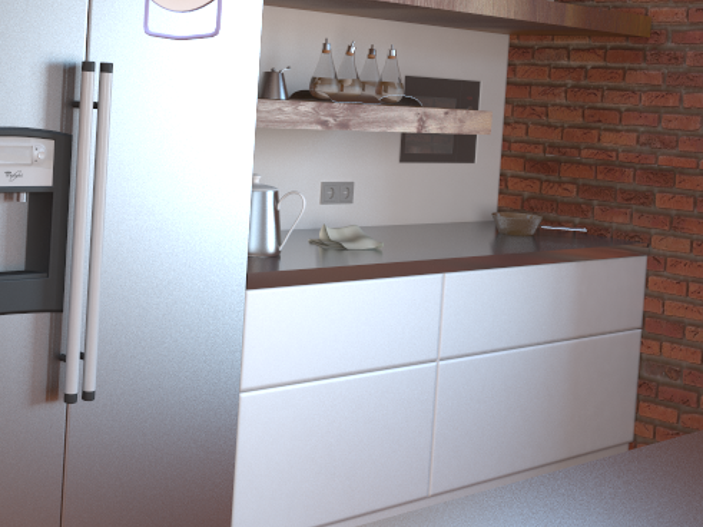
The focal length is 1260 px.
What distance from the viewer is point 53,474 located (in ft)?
9.83

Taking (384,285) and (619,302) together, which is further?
(619,302)

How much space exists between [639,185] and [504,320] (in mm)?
964

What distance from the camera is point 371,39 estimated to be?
15.0 ft

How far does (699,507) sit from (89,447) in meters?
1.86

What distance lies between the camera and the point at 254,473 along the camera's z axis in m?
3.48

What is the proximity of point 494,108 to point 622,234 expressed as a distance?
0.75m

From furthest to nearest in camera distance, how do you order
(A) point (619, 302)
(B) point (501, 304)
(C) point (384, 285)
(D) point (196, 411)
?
(A) point (619, 302), (B) point (501, 304), (C) point (384, 285), (D) point (196, 411)

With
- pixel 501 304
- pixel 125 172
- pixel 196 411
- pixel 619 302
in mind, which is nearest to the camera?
pixel 125 172

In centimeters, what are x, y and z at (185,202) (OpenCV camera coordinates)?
(-42, -15, 316)

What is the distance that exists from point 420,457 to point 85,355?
1.37 metres

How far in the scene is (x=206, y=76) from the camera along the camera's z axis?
124 inches

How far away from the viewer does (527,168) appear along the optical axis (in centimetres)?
513

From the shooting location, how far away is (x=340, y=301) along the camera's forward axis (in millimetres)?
3619

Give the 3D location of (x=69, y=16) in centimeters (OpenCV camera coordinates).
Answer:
(-65, -57, 283)

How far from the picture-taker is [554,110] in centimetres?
502

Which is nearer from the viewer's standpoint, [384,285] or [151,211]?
[151,211]

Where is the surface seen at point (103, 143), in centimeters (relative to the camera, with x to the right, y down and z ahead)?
(-57, -28, 288)

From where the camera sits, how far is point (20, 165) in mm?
2793

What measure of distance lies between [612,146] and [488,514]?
11.8ft

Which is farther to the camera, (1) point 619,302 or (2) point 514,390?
(1) point 619,302

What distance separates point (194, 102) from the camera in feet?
10.3

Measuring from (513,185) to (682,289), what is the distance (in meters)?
0.85
